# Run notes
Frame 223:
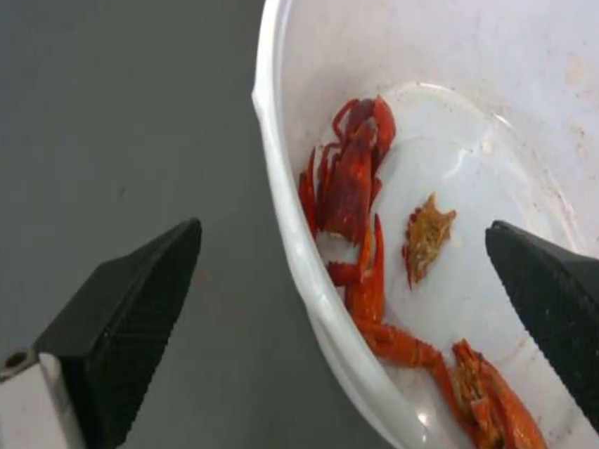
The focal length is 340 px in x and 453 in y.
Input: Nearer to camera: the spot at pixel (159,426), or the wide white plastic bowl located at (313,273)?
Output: the wide white plastic bowl located at (313,273)
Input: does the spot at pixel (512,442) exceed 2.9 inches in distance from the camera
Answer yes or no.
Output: yes
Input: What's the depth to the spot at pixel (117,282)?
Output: 3.4 inches
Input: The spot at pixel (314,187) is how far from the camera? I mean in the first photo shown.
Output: 7.5 inches
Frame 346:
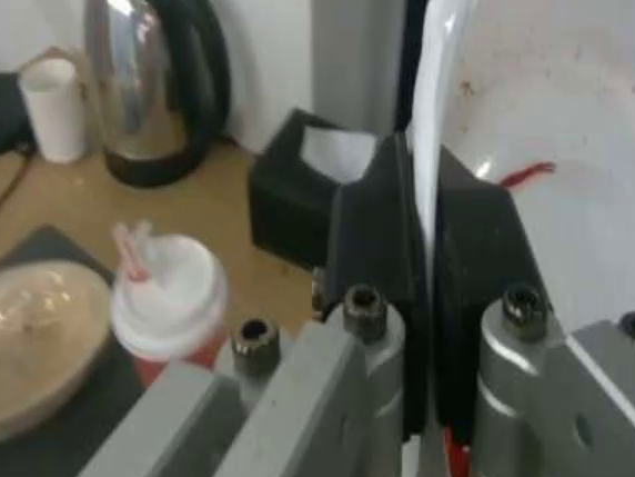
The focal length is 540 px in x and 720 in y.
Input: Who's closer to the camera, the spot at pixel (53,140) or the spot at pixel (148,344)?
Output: the spot at pixel (148,344)
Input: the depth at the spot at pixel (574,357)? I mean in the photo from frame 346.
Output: 2.9 inches
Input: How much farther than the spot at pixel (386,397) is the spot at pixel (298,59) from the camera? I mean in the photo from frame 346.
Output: 24.5 inches
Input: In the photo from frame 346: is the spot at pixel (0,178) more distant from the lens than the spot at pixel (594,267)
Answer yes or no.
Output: yes
